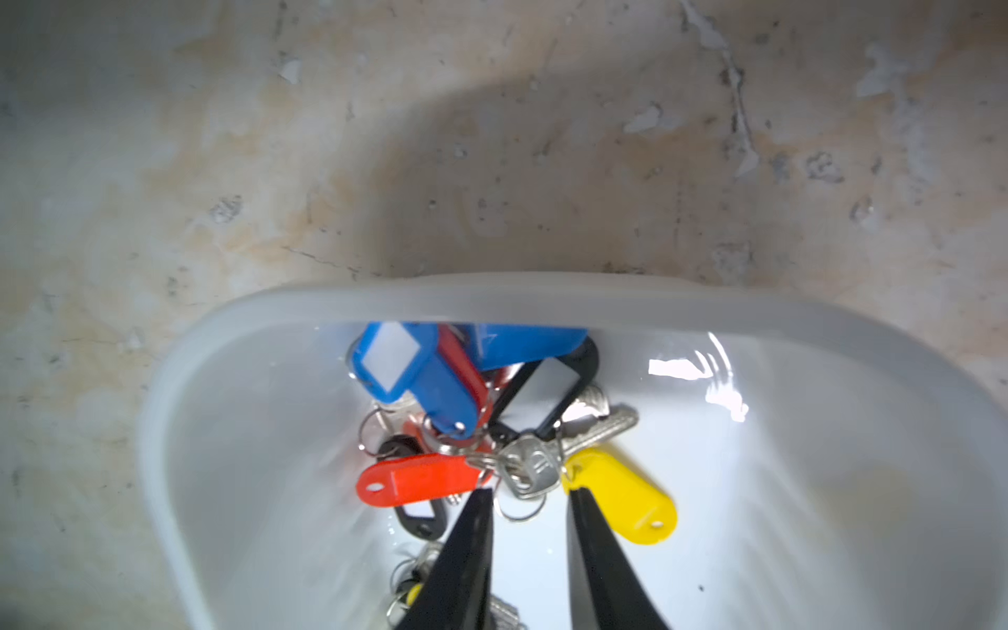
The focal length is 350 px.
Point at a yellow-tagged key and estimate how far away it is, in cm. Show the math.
Pixel: (638, 510)
Edge pixels: (568, 460), (670, 534)
Span in pixels = √((670 − 568)² + (534 − 460)²) = 126 px
Actual span ≈ 4.7 cm
Distance = focal length × actual span ÷ span in pixels = 350 × 4.7 ÷ 126 = 13.1 cm
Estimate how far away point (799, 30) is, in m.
0.09
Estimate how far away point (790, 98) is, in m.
0.09
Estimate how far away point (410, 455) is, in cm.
13.2
